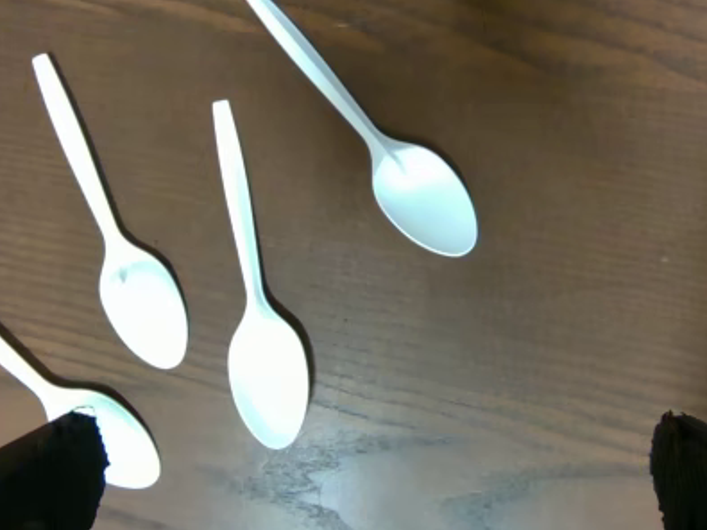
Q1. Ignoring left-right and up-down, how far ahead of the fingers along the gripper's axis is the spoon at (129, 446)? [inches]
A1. 5.5

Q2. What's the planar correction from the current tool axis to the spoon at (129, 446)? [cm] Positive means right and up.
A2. -11.8, -14.2

